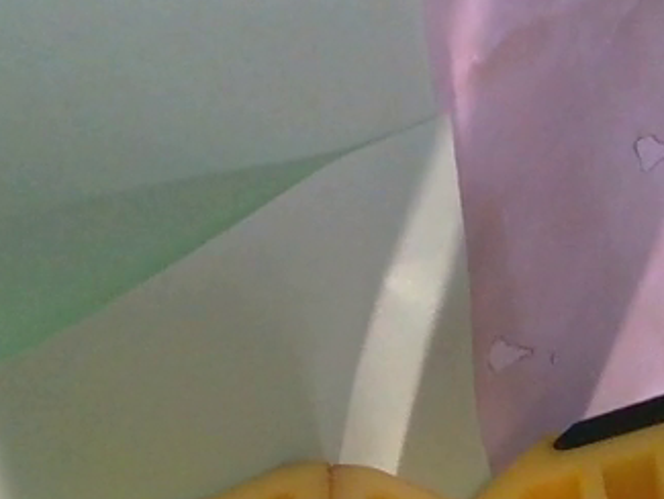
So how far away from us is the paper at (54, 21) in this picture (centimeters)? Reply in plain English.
The paper at (54, 21) sits about 7.1 cm away.
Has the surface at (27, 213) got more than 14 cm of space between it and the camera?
no
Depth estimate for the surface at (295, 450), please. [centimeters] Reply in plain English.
Roughly 9.3 cm.
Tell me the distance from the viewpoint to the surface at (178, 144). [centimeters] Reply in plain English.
Around 8.2 cm.
